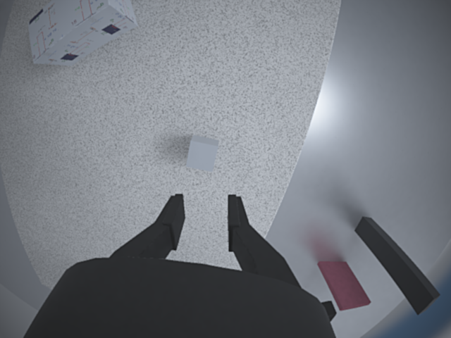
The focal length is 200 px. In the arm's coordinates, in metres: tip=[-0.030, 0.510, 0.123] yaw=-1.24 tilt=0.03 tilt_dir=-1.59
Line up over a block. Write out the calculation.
Block: at (202, 153)
Where the gripper would land: (210, 159)
Error right in the image ≈ -0.008 m
Error up in the image ≈ 0.006 m
Image right, in the arm's axes = (cos(yaw), sin(yaw)) = (cos(-1.24), sin(-1.24)) = (0.325, -0.946)
Image up, in the arm's axes = (-sin(yaw), cos(yaw)) = (0.946, 0.325)
Move = error right × image right + error up × image up = -0.008 × (0.325, -0.946) + 0.006 × (0.946, 0.325) = (0.003, 0.010) m
Target = tip + move = (-0.030, 0.510) + (0.003, 0.010) = (-0.027, 0.520) m
Distance to move = √(0.003² + 0.010²) = 0.010 m
Already lined up (within 0.02 m)? 0.010 < 0.02, so yes
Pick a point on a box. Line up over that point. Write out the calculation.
Box: at (77, 28)
Where the gripper would land: (210, 159)
Error right in the image ≈ -0.117 m
Error up in the image ≈ 0.136 m
Image right, in the arm's axes = (cos(yaw), sin(yaw)) = (cos(-1.24), sin(-1.24)) = (0.325, -0.946)
Image up, in the arm's axes = (-sin(yaw), cos(yaw)) = (0.946, 0.325)
Move = error right × image right + error up × image up = -0.117 × (0.325, -0.946) + 0.136 × (0.946, 0.325) = (0.091, 0.155) m
Target = tip + move = (-0.030, 0.510) + (0.091, 0.155) = (0.061, 0.665) m
Distance to move = √(0.091² + 0.155²) = 0.180 m
Already lined up (within 0.02 m)? 0.180 ≥ 0.02, so no
